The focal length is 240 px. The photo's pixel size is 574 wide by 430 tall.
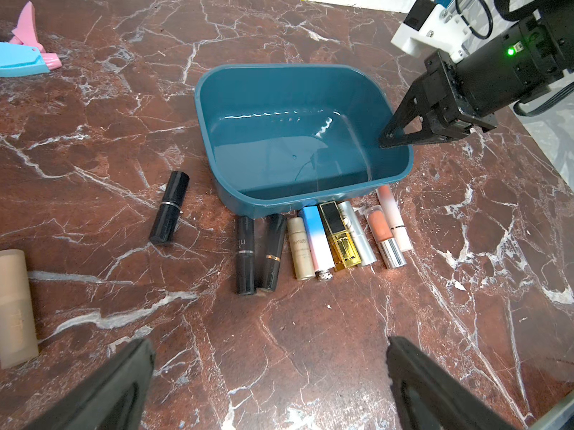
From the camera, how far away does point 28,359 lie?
0.169 meters

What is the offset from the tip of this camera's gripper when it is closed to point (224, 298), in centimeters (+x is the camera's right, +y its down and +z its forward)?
(-5.6, 2.9, 14.3)

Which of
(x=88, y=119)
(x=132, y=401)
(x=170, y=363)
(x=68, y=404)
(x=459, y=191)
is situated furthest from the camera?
(x=459, y=191)

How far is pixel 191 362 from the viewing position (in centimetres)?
20.9

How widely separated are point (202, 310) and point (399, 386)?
0.611ft

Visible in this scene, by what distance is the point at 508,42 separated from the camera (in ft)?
0.713

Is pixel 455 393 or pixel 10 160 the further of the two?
pixel 10 160

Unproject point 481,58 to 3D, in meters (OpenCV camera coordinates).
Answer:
(0.174, -0.132, 0.231)

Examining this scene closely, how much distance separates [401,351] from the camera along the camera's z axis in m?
0.088

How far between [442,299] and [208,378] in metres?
0.291

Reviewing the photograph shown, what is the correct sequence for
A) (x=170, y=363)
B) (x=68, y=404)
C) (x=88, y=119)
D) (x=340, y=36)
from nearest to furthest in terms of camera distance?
(x=68, y=404) < (x=170, y=363) < (x=88, y=119) < (x=340, y=36)

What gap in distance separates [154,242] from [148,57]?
0.253m

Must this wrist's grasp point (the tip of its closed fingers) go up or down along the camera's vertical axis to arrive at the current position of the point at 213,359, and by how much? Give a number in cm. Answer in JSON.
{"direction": "down", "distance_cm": 7.3}

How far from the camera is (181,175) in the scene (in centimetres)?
25.1

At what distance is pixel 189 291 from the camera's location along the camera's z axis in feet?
0.754

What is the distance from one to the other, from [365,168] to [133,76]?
13.26 inches

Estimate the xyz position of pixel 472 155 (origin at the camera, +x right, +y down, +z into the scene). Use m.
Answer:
(0.335, -0.101, 0.467)

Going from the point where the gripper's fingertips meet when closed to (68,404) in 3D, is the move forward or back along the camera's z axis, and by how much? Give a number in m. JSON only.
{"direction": "back", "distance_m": 0.036}

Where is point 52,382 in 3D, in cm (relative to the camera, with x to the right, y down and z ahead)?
(-18.4, 12.3, 17.5)

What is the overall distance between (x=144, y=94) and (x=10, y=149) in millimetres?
147

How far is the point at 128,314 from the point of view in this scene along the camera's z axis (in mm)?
206

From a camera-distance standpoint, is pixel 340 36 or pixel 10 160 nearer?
pixel 10 160

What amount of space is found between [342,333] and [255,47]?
0.415 m

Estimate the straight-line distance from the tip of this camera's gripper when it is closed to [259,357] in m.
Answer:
0.156

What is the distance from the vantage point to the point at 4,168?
0.701 feet

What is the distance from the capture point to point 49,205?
21.6cm
